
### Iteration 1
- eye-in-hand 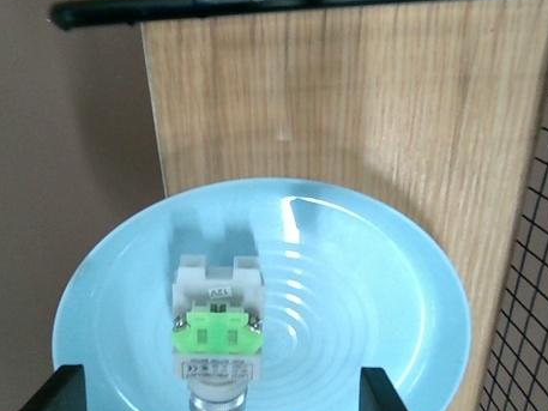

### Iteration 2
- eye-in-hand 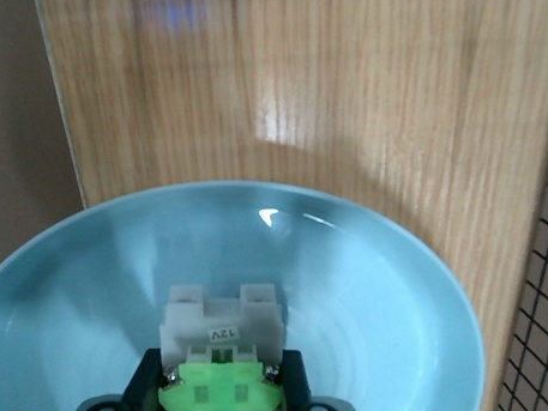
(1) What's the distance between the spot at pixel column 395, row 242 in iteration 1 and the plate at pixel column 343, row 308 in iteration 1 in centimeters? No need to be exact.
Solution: 4 cm.
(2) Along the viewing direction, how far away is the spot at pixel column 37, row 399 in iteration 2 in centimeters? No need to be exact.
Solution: 16 cm.
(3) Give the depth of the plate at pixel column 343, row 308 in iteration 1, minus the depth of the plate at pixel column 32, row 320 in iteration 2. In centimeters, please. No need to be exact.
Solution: 7 cm.
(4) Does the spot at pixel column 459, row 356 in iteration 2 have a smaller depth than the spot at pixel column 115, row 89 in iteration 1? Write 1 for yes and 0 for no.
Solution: 1
